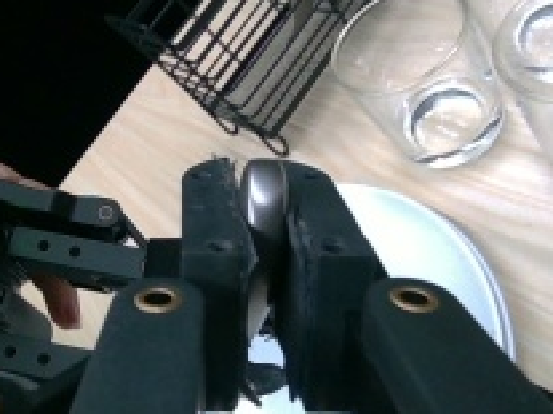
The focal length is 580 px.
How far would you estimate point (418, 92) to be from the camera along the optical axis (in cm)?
28.8

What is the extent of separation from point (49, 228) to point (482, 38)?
0.23 metres

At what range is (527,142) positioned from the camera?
0.34 meters

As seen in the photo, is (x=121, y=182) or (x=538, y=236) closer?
(x=538, y=236)

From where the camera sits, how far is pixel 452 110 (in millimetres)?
311

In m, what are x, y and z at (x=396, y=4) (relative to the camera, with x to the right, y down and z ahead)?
(0.066, -0.113, 0.327)

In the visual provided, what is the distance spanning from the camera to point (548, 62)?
302 millimetres

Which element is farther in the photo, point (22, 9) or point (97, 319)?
point (22, 9)

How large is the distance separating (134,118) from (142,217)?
5.12 inches

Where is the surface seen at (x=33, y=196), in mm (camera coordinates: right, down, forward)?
(-76, -3, 174)

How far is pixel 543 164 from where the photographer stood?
0.33 m

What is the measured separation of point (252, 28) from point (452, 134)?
25.6cm

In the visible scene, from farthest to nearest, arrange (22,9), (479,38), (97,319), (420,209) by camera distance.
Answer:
(22,9)
(97,319)
(420,209)
(479,38)

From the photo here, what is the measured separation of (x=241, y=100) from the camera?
1.559 ft

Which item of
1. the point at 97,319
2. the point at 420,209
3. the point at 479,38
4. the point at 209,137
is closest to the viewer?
the point at 479,38

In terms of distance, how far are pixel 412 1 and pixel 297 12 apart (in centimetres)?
10.3

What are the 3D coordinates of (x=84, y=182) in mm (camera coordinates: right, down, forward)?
(-192, -24, 560)

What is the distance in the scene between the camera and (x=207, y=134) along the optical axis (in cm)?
49.1

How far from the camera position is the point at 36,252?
17.0 centimetres

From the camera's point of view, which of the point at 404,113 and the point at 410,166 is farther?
the point at 410,166

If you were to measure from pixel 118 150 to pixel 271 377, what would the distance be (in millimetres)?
432

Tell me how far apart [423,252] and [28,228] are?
0.694ft

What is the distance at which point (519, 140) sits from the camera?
1.112 ft
